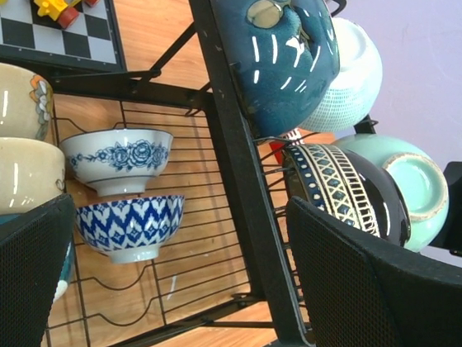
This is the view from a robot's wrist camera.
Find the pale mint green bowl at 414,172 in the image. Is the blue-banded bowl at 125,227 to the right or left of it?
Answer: left
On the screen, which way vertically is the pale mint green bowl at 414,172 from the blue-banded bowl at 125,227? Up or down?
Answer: up
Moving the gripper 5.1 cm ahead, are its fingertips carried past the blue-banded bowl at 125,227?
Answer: no
